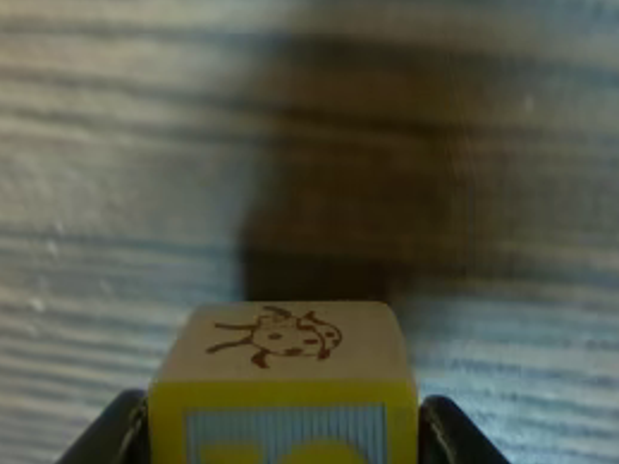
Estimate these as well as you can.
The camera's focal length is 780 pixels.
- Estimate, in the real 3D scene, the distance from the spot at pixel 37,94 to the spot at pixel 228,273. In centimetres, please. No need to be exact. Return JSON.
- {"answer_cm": 4}
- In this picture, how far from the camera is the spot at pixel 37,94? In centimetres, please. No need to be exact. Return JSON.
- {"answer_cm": 13}
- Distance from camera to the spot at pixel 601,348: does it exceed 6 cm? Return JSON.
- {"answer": true}
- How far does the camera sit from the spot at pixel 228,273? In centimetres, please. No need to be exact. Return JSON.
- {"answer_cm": 13}
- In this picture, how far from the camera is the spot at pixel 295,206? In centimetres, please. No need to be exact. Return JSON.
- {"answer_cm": 12}
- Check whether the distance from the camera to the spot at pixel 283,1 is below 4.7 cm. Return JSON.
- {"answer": false}
